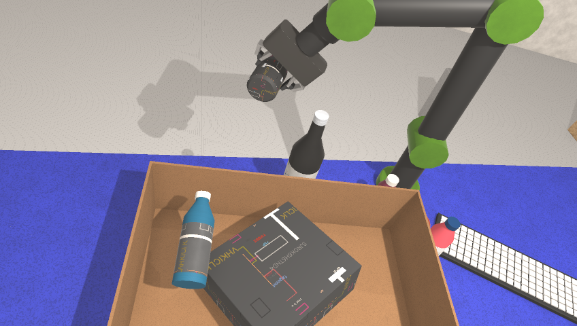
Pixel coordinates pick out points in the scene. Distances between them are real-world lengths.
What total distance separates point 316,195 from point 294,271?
0.698 feet

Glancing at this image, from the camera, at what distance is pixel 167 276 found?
846mm

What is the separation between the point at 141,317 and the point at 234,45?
2.054m

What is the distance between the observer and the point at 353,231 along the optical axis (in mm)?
1020

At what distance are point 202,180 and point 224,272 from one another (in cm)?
21.5

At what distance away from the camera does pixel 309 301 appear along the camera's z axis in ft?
2.376

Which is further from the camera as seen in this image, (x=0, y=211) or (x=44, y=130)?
(x=44, y=130)

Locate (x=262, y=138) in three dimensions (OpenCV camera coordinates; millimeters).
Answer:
(-136, -129, 2075)

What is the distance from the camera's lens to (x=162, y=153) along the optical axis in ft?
6.165

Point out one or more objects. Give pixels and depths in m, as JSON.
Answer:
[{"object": "jar", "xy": [267, 79], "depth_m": 0.862}, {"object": "keyboard", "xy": [513, 270], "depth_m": 1.026}, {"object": "bottle", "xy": [194, 244], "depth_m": 0.725}, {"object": "box", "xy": [279, 272], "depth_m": 0.763}]

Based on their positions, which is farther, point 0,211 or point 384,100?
point 384,100

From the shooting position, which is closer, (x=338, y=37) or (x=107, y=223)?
(x=338, y=37)

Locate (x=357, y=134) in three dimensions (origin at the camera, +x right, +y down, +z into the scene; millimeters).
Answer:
(387, -158, 2244)

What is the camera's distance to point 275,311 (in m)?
0.707

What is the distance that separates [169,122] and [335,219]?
1283mm

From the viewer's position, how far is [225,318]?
2.678ft

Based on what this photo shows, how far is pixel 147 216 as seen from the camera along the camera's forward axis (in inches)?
33.36

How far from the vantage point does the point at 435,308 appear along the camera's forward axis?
79.9 centimetres
